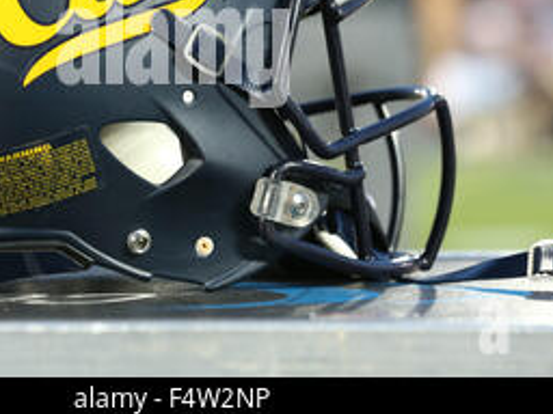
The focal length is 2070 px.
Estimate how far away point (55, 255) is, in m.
1.093
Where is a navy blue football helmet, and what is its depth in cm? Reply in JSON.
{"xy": [100, 63], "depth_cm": 107.5}
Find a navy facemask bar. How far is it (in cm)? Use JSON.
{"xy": [346, 145], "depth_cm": 108.6}
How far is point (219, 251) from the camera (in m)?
1.094
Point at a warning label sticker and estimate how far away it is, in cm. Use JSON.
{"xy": [33, 175], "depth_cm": 108.0}
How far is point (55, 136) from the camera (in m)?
1.077
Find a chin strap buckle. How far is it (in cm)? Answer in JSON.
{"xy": [286, 203], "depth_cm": 109.1}
